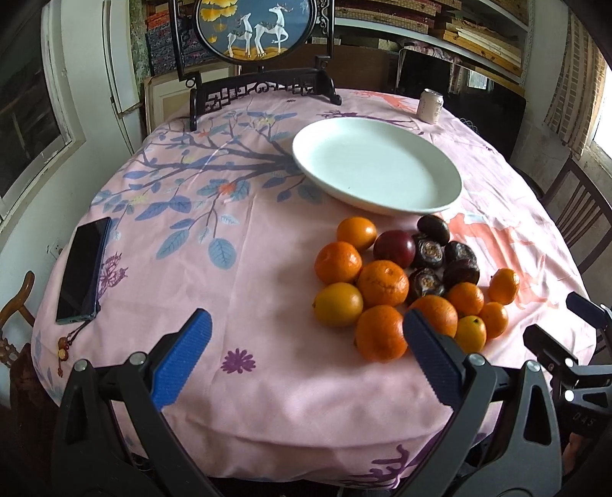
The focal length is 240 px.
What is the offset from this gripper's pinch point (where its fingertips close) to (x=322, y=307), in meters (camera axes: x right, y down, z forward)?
(0.012, 0.014, 0.042)

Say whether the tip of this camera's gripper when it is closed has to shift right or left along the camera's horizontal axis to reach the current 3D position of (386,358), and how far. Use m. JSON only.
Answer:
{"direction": "right", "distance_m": 0.056}

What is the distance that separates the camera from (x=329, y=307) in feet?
0.559

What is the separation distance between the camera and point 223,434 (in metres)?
0.119

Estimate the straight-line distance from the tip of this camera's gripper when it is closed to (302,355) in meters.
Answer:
0.064

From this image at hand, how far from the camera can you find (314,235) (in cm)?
24.8

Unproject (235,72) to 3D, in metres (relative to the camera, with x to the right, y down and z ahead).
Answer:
(-0.383, -0.928, 0.993)

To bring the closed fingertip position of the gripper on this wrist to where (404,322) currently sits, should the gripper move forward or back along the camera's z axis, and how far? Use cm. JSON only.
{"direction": "back", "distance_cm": 2.0}

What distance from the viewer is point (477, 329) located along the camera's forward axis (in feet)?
0.471

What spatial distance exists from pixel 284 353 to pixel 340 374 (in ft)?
0.152

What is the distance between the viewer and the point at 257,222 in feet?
0.845

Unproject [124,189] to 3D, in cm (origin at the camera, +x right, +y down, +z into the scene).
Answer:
(-30.9, -9.1, 30.3)

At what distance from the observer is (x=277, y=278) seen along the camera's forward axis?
0.213m

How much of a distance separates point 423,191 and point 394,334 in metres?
0.233

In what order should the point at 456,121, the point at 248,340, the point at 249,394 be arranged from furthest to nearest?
the point at 456,121 → the point at 248,340 → the point at 249,394

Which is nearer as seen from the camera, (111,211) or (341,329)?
(341,329)

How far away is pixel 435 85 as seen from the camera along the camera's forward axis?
1.929m

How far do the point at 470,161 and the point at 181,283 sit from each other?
1.783 ft

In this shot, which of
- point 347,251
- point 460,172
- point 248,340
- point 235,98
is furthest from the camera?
point 235,98

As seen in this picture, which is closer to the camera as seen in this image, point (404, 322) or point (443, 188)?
point (404, 322)

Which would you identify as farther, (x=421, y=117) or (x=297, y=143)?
(x=421, y=117)

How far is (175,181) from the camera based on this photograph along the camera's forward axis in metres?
0.317

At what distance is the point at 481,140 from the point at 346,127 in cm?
42.3

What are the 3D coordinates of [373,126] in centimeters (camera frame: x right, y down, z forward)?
(12.6, -21.6, 38.7)

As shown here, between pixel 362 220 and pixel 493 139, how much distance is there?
5.501 feet

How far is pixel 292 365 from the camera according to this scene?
0.528ft

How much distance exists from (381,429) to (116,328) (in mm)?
249
